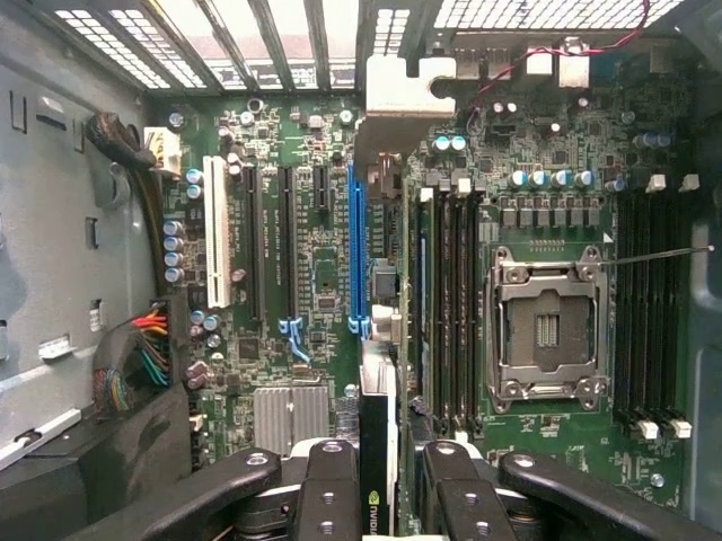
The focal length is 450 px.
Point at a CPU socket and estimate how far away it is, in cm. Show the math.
Position in the image: (547, 310)
Edge pixels: (546, 262), (547, 398)
Size in the image = sqrt((547 - 546)**2 + (398 - 262)**2) = 136 px
True size ~ 8.4 cm
Distance from the camera = focal length * true size / size in the image = 450 * 8.4 / 136 = 27.8 cm
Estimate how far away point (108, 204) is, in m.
0.22
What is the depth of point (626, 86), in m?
0.26
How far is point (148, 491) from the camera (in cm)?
19.8
